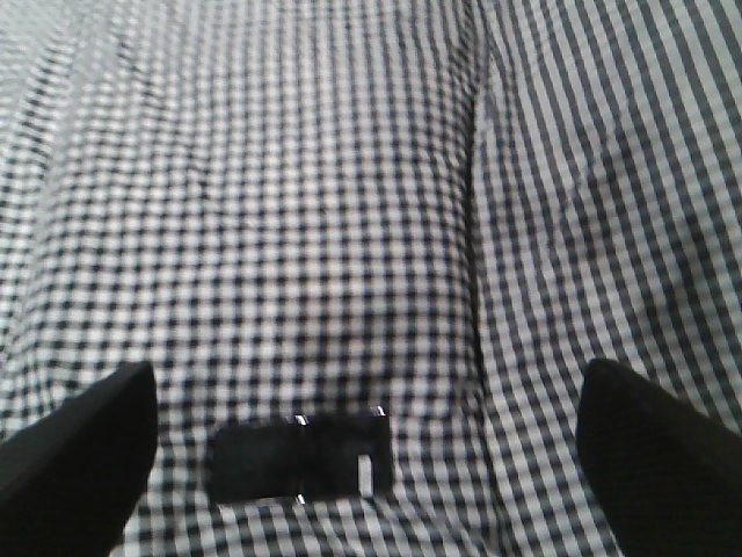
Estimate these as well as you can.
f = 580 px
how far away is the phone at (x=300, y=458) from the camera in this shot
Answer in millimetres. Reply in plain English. The range from the camera to the phone at (x=300, y=458) is 515 millimetres.
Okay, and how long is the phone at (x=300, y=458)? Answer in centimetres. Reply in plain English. From one end to the other, the phone at (x=300, y=458) is roughly 16.5 centimetres.
